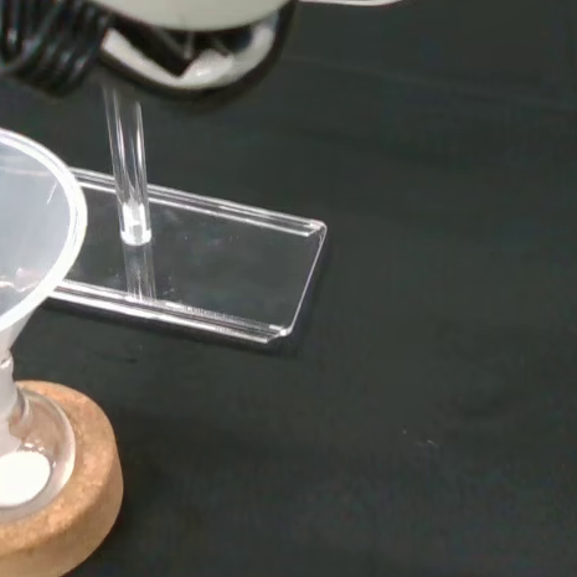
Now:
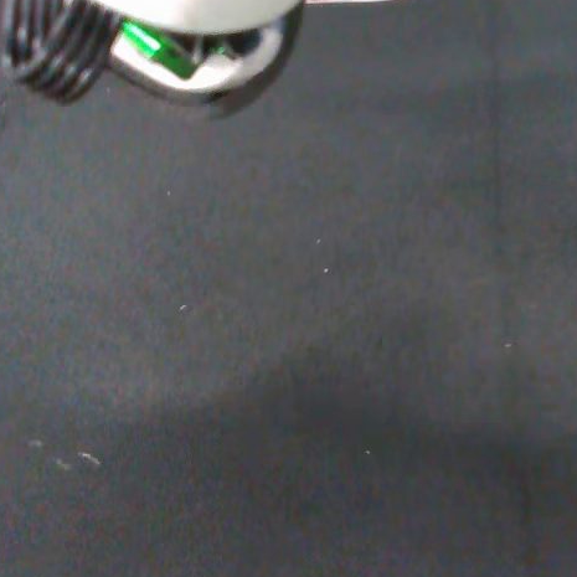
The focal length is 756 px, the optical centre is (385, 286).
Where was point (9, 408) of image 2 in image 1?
[373, 403]
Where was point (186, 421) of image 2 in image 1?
[468, 427]
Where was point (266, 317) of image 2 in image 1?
[498, 383]
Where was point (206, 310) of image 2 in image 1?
[465, 374]
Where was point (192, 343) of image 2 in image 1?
[462, 389]
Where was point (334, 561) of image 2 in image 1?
[553, 502]
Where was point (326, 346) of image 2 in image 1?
[532, 405]
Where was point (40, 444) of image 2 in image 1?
[395, 424]
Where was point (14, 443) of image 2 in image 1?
[381, 420]
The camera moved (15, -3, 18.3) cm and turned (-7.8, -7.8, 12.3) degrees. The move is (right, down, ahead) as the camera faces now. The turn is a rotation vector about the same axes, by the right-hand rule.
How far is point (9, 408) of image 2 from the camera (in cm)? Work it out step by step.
Match in image 1: (373, 403)
Lens distortion: small
Corrected for the turn = (373, 403) rotated by (7.8, 7.8, -12.3) degrees = (489, 289)
Disparity in x = 489 - 9 = 480 px
Pixels from centre = 489 - 385 = 104 px
Depth = (focal length · move right - pixels from centre · move ahead) / disparity = (756 · 15 - 104 · 18.3) / 480 = (11340 - 1903.2) / 480 = 9436.8 / 480 = 19.7 cm
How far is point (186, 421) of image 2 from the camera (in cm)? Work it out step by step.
Match in image 1: (468, 427)
Lens distortion: small
Corrected for the turn = (468, 427) rotated by (7.8, 7.8, -12.3) degrees = (590, 293)
Disparity in x = 590 - 186 = 404 px
Pixels from centre = 590 - 385 = 205 px
Depth = (focal length · move right - pixels from centre · move ahead) / disparity = (756 · 15 - 205 · 18.3) / 404 = (11340 - 3751.5) / 404 = 7588.5 / 404 = 18.8 cm
